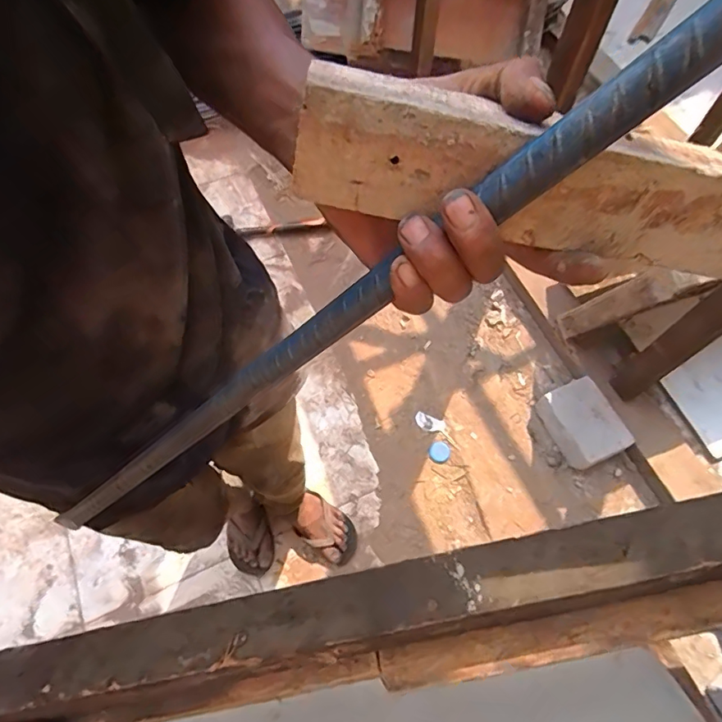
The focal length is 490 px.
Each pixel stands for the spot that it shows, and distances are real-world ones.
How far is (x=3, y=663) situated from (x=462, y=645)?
1.194 ft

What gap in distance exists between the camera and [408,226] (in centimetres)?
23.3

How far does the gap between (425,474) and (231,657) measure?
0.957 metres

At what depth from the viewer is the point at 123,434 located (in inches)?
18.46

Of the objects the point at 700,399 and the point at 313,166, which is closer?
the point at 313,166

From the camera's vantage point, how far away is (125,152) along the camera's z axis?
25.0 centimetres

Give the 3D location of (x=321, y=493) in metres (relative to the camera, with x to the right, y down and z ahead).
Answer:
(-0.101, 0.338, 1.253)

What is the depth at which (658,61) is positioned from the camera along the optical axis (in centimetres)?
17.3

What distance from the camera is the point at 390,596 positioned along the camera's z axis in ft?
1.198

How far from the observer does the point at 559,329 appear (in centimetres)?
137.0

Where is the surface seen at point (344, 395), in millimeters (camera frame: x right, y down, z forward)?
(-47, 97, 1367)

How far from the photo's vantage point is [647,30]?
192.2 centimetres

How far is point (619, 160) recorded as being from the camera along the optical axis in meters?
0.217

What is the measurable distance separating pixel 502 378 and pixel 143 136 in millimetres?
1249

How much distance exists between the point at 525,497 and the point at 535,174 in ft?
3.749

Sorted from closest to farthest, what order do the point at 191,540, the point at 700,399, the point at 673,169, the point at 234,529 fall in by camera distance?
the point at 673,169 → the point at 191,540 → the point at 234,529 → the point at 700,399

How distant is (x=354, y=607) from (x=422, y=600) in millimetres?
51

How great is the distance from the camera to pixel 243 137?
1.758 metres

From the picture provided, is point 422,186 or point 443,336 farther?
point 443,336

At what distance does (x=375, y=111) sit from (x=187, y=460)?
0.465m

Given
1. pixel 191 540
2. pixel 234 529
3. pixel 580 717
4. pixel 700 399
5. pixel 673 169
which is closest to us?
pixel 673 169

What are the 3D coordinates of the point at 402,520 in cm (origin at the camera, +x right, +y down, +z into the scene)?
(10.3, 39.7, 122.3)

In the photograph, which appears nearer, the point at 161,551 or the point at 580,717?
the point at 580,717
